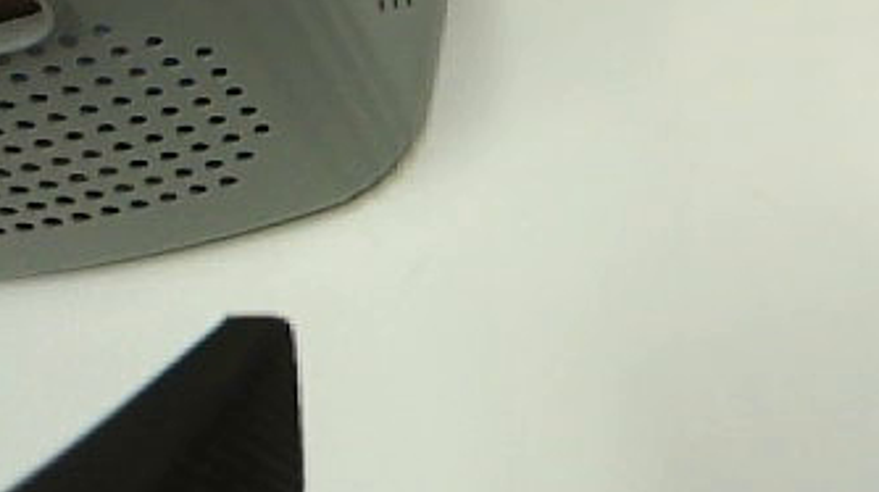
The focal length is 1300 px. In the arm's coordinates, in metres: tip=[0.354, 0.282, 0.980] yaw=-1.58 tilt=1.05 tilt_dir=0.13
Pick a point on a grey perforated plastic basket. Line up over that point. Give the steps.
Grey perforated plastic basket: at (130, 14)
Going straight down, the gripper lands: below the image
Error right in the image: about -0.168 m
Error up in the image: about 0.186 m
Image right, in the arm's axes = (cos(yaw), sin(yaw)) = (cos(-1.58), sin(-1.58)) = (-0.009, -1.000)
Image up, in the arm's axes = (-sin(yaw), cos(yaw)) = (1.000, -0.009)
Move = error right * image right + error up * image up = -0.168 * (-0.009, -1.000) + 0.186 * (1.000, -0.009) = (0.188, 0.166) m
New position = tip + move = (0.354, 0.282) + (0.188, 0.166) = (0.542, 0.448) m
Length of the move = sqrt(0.188^2 + 0.166^2) = 0.251 m
Lined up to begin with (within 0.02 m)? 0.251 >= 0.02, so no
